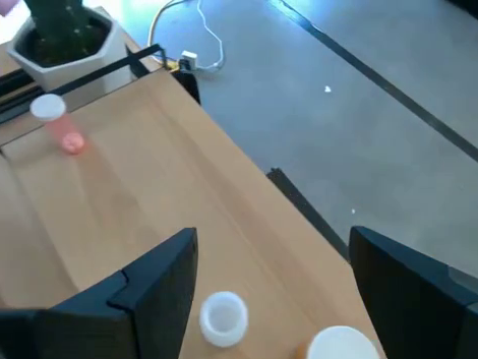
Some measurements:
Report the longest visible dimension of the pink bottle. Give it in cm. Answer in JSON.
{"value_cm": 6.3}
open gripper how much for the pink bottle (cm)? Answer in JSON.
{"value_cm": 2.4}
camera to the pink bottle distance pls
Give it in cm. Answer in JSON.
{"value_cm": 28.8}
